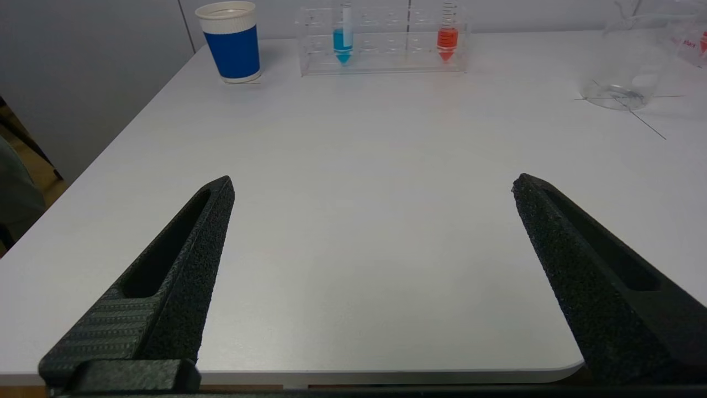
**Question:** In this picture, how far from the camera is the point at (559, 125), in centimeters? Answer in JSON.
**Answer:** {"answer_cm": 39.8}

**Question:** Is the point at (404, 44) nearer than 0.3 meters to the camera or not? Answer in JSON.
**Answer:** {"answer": false}

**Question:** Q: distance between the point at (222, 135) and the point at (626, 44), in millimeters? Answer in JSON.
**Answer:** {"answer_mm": 474}

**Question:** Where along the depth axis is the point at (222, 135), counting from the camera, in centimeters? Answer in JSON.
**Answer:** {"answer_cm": 40.5}

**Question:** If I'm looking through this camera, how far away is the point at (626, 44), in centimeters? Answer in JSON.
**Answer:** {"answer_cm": 40.4}

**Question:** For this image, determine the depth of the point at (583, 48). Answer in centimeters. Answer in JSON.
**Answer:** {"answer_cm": 57.4}

